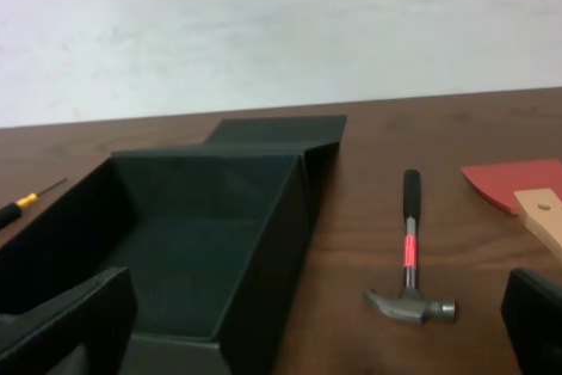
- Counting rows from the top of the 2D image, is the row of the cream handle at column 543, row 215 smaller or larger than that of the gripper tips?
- The row number is smaller for the cream handle at column 543, row 215.
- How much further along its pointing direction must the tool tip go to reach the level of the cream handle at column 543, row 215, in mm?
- Something like 202 mm.
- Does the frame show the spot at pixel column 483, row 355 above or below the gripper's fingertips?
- The spot at pixel column 483, row 355 appears below the gripper's fingertips in the frame.
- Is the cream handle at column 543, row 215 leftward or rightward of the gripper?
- Going by the photo, right.
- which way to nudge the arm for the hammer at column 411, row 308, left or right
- Looks like right.
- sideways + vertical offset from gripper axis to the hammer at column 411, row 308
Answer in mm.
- To line the gripper up with the hammer at column 411, row 308 in its own frame, it should move 65 mm right and 136 mm down.
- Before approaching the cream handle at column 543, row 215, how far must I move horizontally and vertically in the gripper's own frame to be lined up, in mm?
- It's 188 mm right and 105 mm down in the gripper's frame.
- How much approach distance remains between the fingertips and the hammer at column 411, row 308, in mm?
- I'd say 130 mm.
